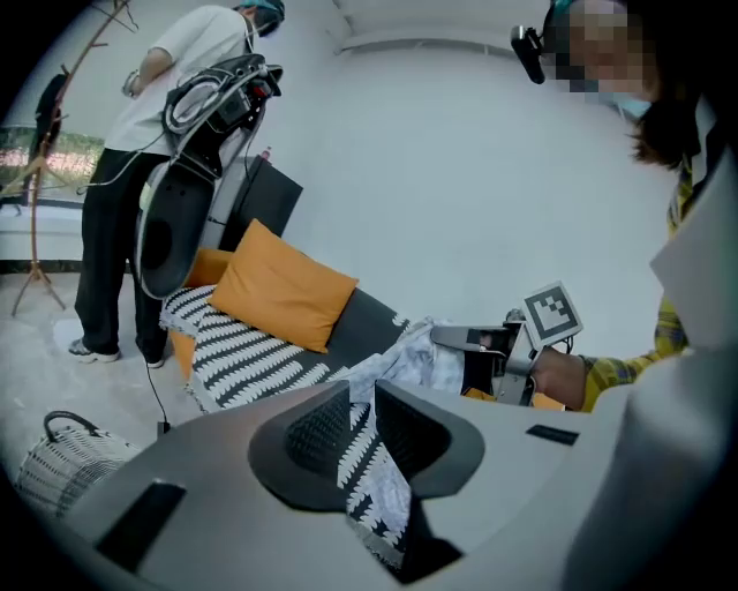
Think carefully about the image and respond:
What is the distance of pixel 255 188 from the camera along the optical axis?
75.1 centimetres

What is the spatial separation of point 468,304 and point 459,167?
2.119 feet

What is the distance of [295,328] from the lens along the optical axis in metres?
0.62

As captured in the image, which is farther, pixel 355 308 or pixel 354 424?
pixel 355 308

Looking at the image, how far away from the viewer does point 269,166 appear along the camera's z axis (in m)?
0.74

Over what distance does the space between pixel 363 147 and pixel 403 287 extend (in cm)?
86.8

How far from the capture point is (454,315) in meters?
0.69

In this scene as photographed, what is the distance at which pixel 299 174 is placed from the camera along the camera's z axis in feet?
3.34

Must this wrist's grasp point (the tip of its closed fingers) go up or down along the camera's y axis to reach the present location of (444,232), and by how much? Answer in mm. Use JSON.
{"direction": "up", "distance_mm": 344}

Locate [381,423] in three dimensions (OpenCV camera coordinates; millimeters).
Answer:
(10, 80, 98)

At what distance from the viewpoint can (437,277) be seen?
71.6 centimetres

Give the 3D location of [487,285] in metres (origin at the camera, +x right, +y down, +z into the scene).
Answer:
(0.503, -0.053, 0.635)

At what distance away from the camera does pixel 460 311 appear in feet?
2.23

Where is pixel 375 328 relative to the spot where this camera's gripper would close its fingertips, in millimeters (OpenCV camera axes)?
(32, 78, 642)

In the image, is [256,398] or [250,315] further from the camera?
[250,315]

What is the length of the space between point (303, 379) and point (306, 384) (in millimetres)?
24

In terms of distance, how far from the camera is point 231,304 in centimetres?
53.0

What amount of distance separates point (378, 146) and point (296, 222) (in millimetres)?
681

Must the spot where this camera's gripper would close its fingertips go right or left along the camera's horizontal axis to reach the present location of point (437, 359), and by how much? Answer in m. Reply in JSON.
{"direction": "right", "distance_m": 0.093}

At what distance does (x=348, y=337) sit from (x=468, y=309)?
537 mm

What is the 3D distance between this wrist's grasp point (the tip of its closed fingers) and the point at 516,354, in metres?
0.16

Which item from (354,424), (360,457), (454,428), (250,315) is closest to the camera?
(454,428)

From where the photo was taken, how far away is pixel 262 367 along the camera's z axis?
1.529 ft

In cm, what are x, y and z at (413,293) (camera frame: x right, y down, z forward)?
(21.1, -2.1, 75.7)

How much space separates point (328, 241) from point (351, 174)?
1.368ft

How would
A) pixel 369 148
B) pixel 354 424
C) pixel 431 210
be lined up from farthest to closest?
1. pixel 369 148
2. pixel 431 210
3. pixel 354 424
